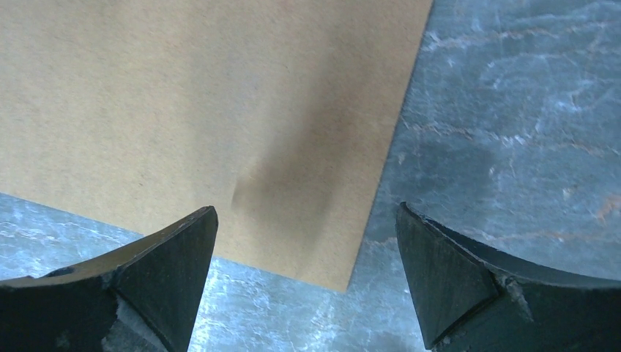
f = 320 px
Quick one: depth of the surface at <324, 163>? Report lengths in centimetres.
15
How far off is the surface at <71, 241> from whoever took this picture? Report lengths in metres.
0.20
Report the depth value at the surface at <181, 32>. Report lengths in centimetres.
14
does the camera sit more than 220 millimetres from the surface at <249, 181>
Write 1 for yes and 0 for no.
0
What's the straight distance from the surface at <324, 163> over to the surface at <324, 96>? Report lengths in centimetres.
3
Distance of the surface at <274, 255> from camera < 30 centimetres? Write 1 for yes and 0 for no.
1
